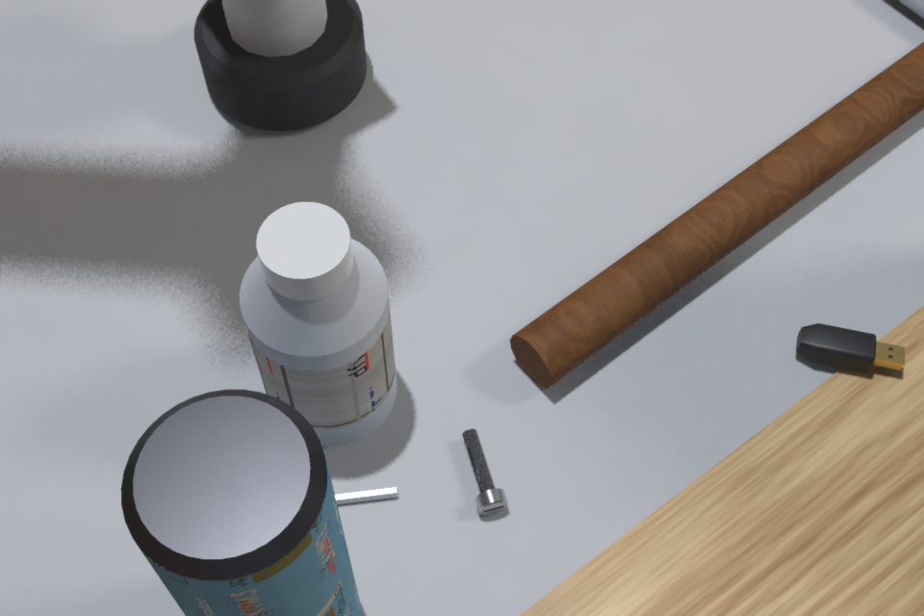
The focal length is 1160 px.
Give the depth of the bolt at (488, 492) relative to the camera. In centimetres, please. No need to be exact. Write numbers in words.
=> Forty-two centimetres.
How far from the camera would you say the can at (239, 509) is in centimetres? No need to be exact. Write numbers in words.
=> Twenty-nine centimetres.
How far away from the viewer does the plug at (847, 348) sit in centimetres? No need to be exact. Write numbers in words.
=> Forty-five centimetres.
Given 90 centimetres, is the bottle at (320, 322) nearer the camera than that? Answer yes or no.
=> Yes.
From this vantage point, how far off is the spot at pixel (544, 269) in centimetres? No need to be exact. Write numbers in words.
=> Forty-nine centimetres.
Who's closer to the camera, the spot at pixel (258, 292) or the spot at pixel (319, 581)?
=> The spot at pixel (319, 581).
